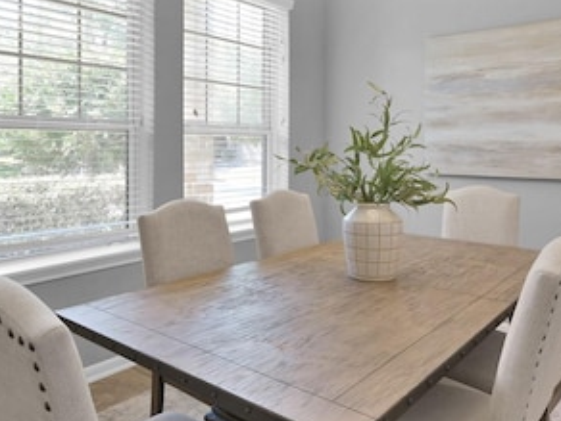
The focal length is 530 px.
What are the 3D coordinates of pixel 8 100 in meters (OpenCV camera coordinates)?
(-1.25, -0.52, 2.42)

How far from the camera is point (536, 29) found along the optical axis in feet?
9.78

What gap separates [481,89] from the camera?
10.6 feet

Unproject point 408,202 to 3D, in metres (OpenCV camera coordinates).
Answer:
(0.44, -0.03, 1.81)

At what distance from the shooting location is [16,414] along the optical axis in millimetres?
921

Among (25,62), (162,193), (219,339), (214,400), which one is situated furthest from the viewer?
(162,193)

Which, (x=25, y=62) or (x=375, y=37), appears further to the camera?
(x=375, y=37)

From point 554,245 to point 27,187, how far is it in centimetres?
228

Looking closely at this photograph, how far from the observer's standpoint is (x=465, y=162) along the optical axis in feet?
11.0

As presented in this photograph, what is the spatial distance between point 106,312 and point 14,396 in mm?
647

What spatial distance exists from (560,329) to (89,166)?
7.56 feet

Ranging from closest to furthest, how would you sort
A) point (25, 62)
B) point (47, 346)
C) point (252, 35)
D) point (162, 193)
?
point (47, 346), point (25, 62), point (162, 193), point (252, 35)

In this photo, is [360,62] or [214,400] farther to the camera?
[360,62]

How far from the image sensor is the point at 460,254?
87.3 inches

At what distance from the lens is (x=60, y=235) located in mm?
2691

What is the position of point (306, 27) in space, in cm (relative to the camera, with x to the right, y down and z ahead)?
(21, -144, 395)

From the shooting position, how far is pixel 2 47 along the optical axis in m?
2.38

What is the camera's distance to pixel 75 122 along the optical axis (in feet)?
8.72

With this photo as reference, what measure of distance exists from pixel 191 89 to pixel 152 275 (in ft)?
5.30

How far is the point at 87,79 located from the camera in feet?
8.82

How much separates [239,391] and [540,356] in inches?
26.1

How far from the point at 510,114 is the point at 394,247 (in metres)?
1.84

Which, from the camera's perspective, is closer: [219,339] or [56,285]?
[219,339]
